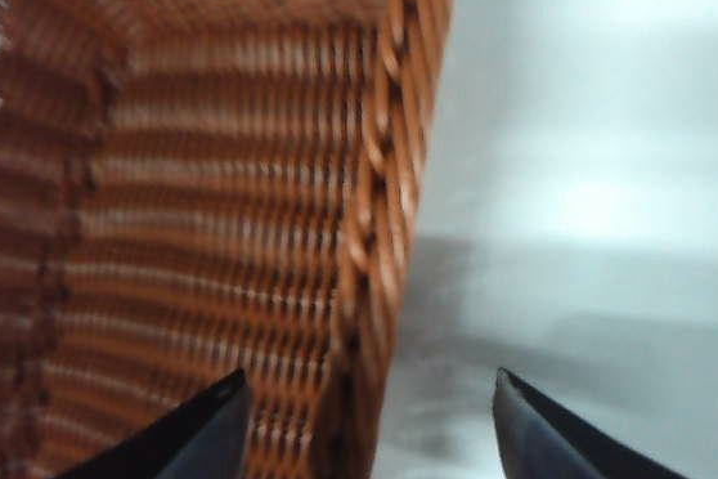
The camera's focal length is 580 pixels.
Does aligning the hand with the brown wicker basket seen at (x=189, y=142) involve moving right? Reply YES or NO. NO
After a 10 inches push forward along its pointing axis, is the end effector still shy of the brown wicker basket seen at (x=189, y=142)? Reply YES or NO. NO
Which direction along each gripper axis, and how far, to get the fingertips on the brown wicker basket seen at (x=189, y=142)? 2.7 inches left; 1.5 inches up; 4.6 inches forward
